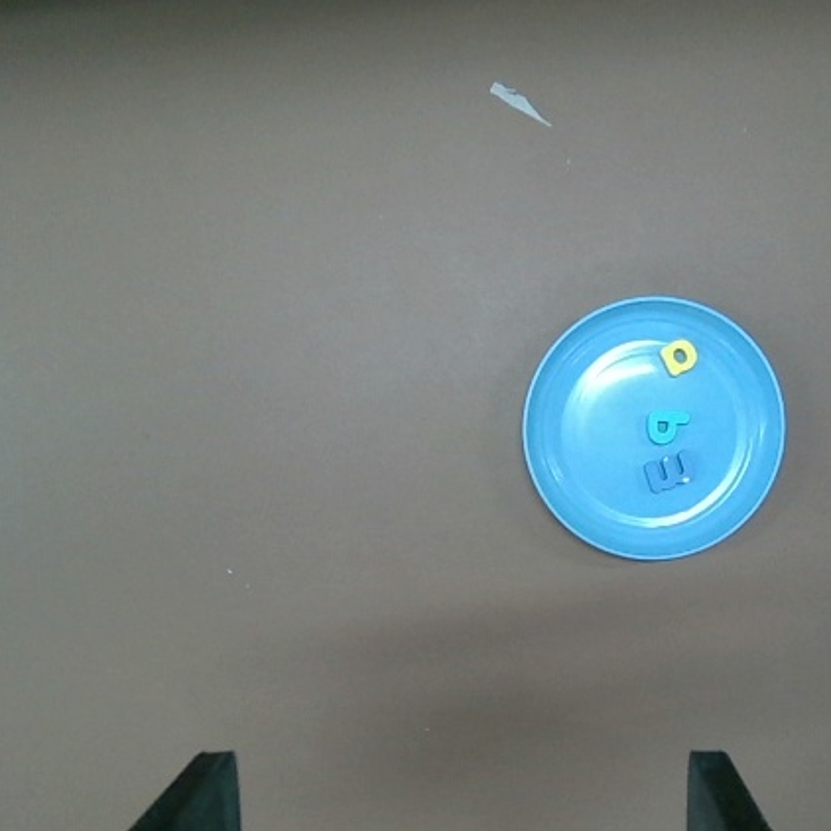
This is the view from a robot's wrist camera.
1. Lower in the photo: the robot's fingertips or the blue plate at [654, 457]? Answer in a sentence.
In the photo, the robot's fingertips appear lower than the blue plate at [654, 457].
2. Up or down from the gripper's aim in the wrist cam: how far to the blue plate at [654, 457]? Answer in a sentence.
In the eye-in-hand camera, the up/down gap between the gripper's aim and the blue plate at [654, 457] is 43 mm up.
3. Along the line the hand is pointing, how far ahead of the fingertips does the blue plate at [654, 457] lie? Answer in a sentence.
The blue plate at [654, 457] lies ahead of the gripper tips, along the gripper axis, by 428 mm.
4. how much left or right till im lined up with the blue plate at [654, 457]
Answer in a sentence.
The side offset from the fingertips to the blue plate at [654, 457] works out to 118 mm to the right.
